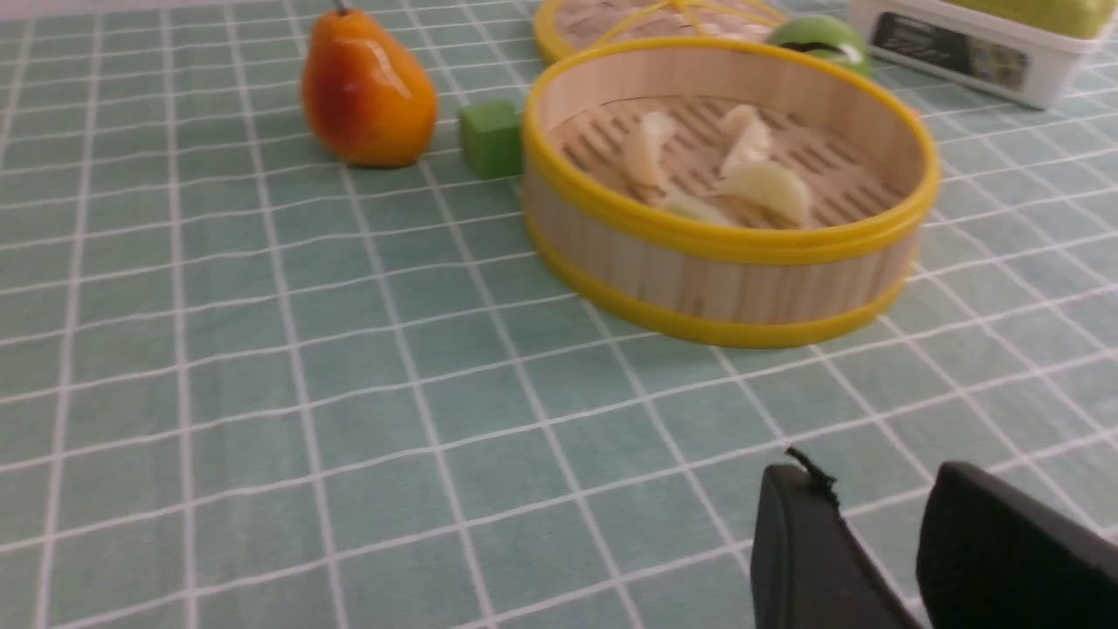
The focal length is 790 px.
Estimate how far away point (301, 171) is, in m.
0.485
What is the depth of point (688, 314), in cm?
37.6
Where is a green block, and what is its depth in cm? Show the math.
Position in the image: (486, 120)
Endpoints: (487, 102), (493, 177)
Span in pixels = √((493 - 487)² + (177 - 102)²) = 75 px
Physical span ≈ 4.6 cm
Distance = focal length · physical span / span in pixels = 790 · 4.6 / 75 = 48.5 cm
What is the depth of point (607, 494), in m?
0.319
